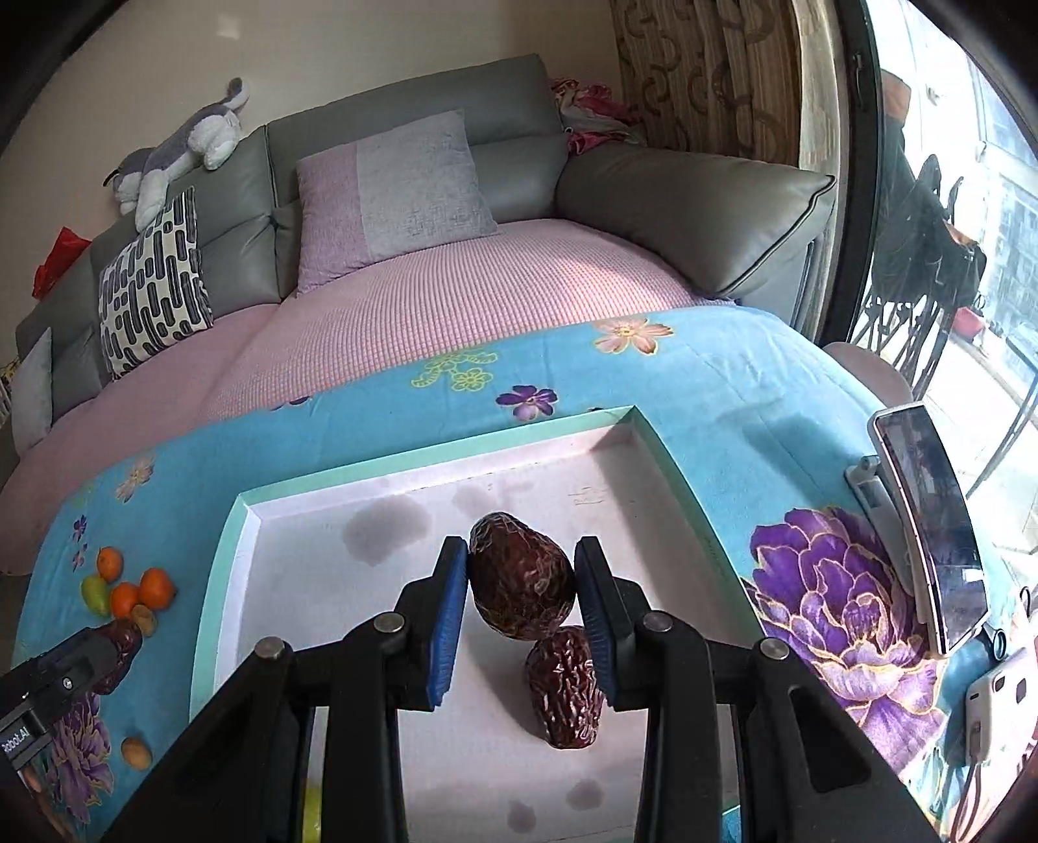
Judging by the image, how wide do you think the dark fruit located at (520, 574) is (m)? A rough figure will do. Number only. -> 0.04
